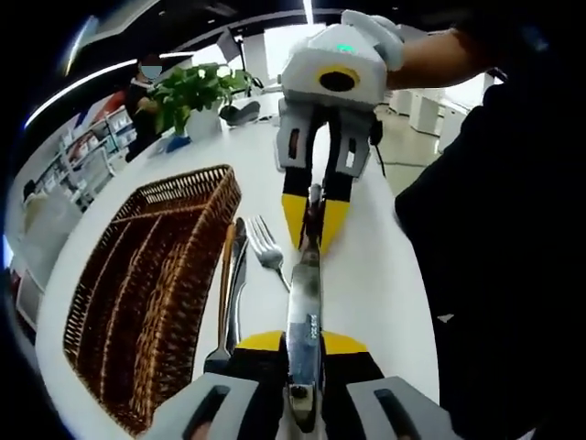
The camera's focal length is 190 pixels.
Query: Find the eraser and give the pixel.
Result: Not in view.
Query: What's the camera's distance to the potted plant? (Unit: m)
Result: About 0.403m.
